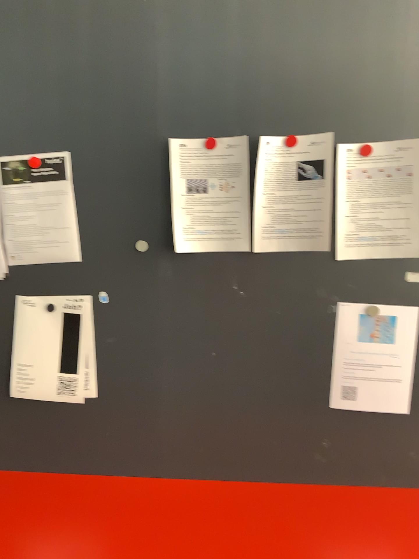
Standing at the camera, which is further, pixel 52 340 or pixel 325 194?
pixel 52 340

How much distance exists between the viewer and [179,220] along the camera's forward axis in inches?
49.4

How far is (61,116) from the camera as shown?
1.25m

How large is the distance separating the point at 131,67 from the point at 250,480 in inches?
46.5

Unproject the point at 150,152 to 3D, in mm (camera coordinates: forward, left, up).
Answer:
(1239, 154, 320)

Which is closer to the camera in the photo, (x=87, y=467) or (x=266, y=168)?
(x=266, y=168)

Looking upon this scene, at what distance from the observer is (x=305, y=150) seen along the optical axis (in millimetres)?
1203

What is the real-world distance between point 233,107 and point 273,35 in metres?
0.20

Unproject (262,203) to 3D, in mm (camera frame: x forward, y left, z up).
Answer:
(1220, -139, 184)

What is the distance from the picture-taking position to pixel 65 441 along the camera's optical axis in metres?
1.37

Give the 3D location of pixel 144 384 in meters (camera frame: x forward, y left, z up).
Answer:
(1.33, 0.18, -0.32)

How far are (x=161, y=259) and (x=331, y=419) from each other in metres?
0.65

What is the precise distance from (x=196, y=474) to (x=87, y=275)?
65cm

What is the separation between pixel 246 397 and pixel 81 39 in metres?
1.06

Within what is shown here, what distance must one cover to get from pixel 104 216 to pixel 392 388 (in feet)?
3.02

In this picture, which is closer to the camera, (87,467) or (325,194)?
(325,194)

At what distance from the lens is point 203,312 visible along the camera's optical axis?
1292 millimetres

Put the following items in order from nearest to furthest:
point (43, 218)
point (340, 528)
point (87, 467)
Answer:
point (340, 528)
point (43, 218)
point (87, 467)

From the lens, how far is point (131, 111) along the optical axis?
1.23 m

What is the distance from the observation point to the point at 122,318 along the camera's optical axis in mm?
1309

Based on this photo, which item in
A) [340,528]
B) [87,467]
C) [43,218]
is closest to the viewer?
[340,528]

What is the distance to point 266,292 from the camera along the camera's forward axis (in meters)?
1.27

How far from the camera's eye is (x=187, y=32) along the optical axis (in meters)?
1.20
